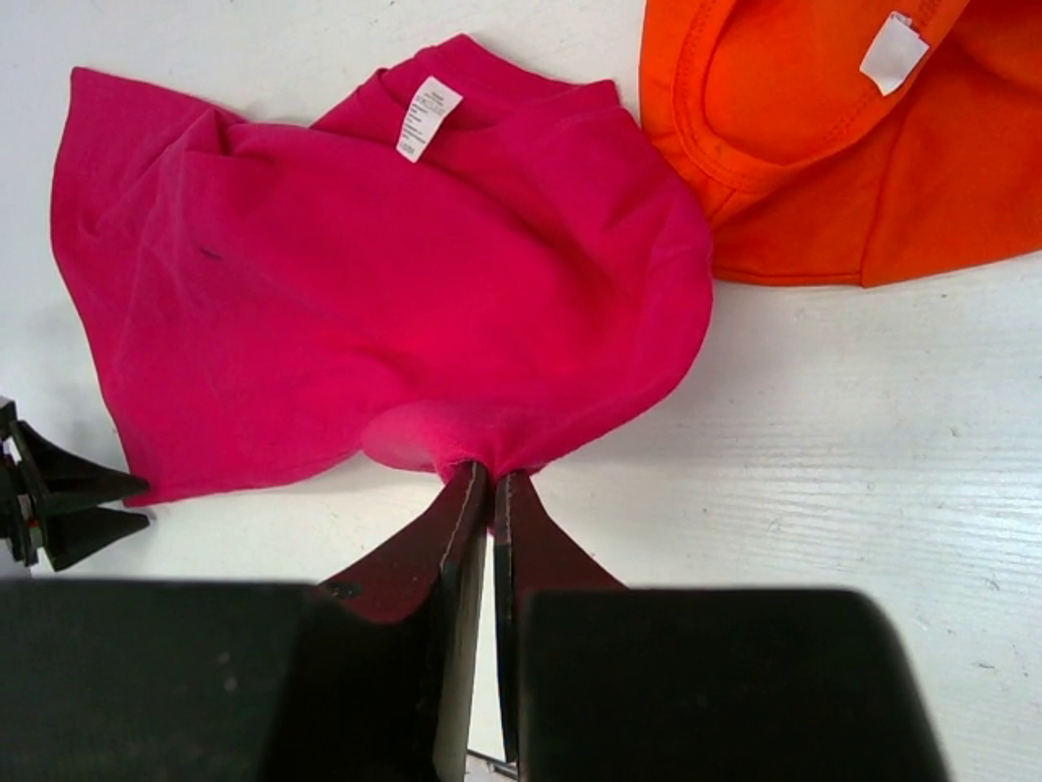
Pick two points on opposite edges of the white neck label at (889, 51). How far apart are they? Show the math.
Real size: about 1.7 cm
Edges: (874, 39), (912, 70)
Size in pixels = sqrt((912 - 874)^2 + (70 - 39)^2) = 49 px
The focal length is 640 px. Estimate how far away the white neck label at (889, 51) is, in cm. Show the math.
Depth = focal length * real size / size in pixels = 640 * 1.7 / 49 = 22.2 cm
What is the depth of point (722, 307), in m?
0.31
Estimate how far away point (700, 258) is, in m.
0.27
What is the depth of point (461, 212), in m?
0.35
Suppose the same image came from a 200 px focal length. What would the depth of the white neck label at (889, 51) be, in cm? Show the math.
Depth = focal length * real size / size in pixels = 200 * 1.7 / 49 = 6.9 cm
